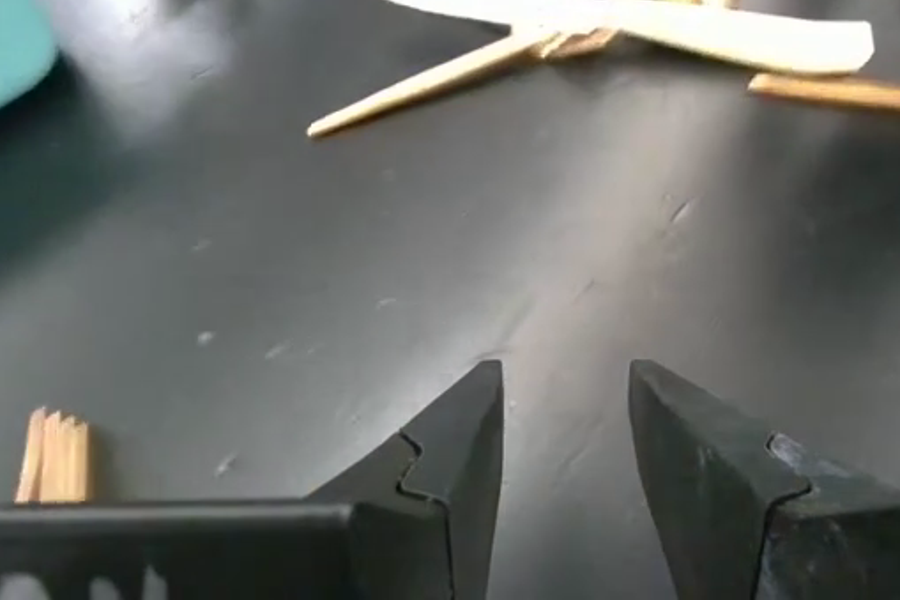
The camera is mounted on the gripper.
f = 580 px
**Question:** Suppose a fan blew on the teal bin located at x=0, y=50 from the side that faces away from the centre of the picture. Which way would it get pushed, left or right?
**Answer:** right

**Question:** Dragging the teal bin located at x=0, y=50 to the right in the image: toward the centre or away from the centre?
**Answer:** toward the centre

